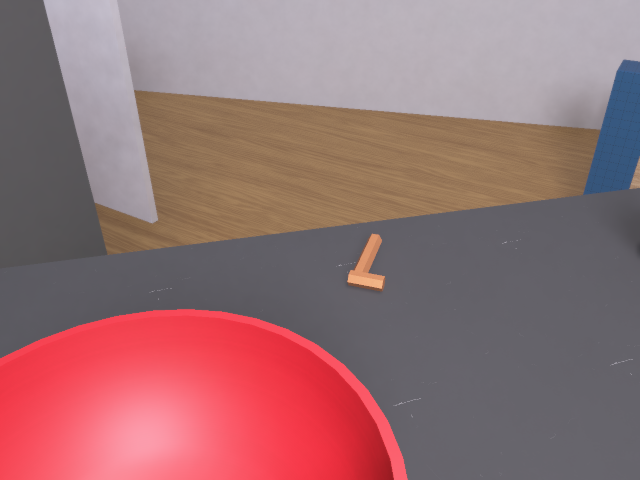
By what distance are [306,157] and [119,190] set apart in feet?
3.45

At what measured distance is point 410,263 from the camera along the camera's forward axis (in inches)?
11.32

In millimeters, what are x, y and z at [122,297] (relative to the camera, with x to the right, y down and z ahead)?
(-91, 26, 267)

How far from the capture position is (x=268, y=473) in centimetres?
17.6

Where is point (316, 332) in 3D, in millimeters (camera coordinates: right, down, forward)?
(-1, 39, 246)

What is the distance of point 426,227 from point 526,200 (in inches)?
105.54

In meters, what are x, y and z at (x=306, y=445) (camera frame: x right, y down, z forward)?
(-0.004, 0.061, 0.171)

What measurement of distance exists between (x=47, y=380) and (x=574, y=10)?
12.023 feet

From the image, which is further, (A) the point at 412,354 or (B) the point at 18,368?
(A) the point at 412,354

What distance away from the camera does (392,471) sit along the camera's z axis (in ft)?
0.44

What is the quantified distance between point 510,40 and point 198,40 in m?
2.00

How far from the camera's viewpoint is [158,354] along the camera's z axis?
0.604 ft

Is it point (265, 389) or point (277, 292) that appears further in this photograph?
point (277, 292)

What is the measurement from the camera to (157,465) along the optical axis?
18.3 centimetres

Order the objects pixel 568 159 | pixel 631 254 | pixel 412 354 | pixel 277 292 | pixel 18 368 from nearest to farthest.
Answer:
1. pixel 18 368
2. pixel 412 354
3. pixel 277 292
4. pixel 631 254
5. pixel 568 159

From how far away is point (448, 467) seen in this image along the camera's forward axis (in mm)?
191

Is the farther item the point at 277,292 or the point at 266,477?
the point at 277,292

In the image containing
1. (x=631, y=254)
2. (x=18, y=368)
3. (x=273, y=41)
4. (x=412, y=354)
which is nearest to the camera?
(x=18, y=368)

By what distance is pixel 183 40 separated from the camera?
3931mm

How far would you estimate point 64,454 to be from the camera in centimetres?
17.5

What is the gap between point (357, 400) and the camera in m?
0.15

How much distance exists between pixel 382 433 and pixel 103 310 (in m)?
0.16
